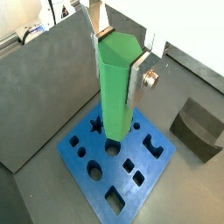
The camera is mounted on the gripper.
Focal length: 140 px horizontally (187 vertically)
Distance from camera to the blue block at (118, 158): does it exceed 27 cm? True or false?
true
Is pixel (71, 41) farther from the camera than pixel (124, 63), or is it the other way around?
Pixel (71, 41) is more distant.
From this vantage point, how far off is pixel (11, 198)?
Close to 32.7 cm.
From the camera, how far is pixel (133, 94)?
Depth: 12.4 cm.
